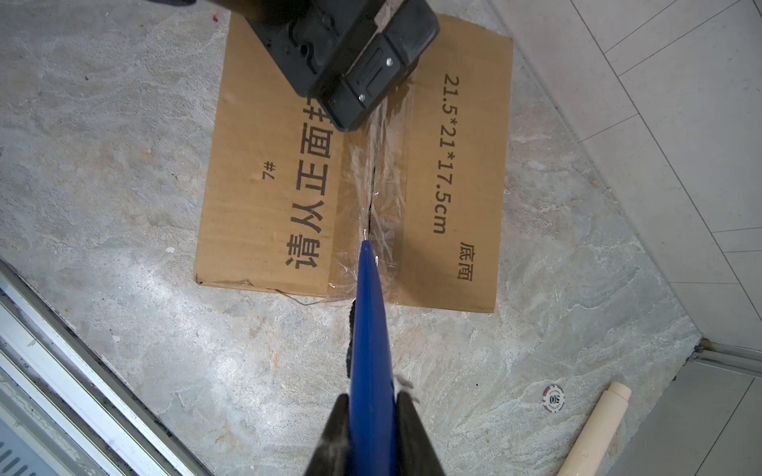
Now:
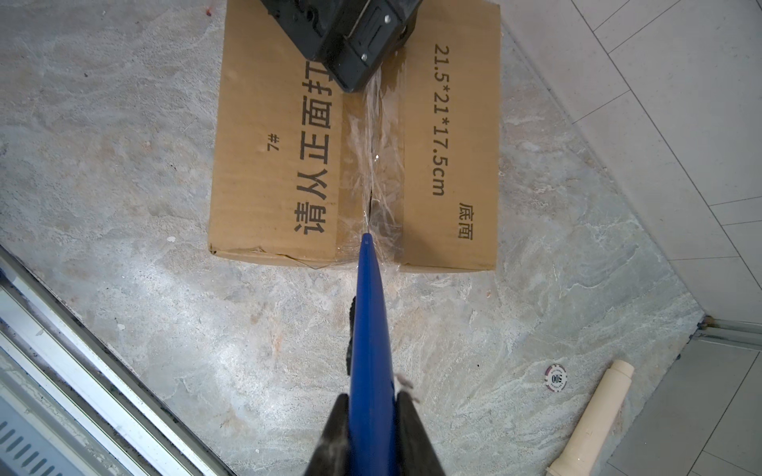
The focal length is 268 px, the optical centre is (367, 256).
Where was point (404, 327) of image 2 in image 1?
[404, 344]
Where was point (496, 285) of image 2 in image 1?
[497, 304]
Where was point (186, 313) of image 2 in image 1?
[184, 325]
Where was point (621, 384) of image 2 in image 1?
[618, 407]
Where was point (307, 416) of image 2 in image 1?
[304, 433]
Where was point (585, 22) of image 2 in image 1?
[596, 43]
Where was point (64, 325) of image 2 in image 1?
[57, 336]
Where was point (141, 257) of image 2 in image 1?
[139, 267]
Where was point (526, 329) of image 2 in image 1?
[526, 349]
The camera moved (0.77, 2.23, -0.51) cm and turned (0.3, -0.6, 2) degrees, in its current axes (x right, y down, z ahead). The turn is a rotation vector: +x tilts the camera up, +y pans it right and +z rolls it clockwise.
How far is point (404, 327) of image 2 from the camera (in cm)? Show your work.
Same point in image 1: (404, 344)
Lens distortion: small
Corrected for the turn = (404, 344) rotated by (-0.3, 0.6, -2) degrees = (410, 344)
Disparity in y = 344 − 327 = 17 px
Pixels from centre = 344 − 256 = 88 px
Depth = (focal length × move down − pixels from centre × move ahead) ÷ disparity = (268 × 2.23 − 88 × (-0.51)) ÷ 17 = (597.64 − (-44.88)) ÷ 17 = 642.52 ÷ 17 = 37.8 cm
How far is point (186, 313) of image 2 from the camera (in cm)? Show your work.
Same point in image 1: (184, 325)
Lens distortion: small
Corrected for the turn = (184, 325) rotated by (-0.3, 0.6, -2) degrees = (190, 332)
Disparity in y = 332 − 313 = 19 px
Pixels from centre = 332 − 256 = 76 px
Depth = (focal length × move down − pixels from centre × move ahead) ÷ disparity = (268 × 2.23 − 76 × (-0.51)) ÷ 19 = (597.64 − (-38.76)) ÷ 19 = 636.4 ÷ 19 = 33.5 cm
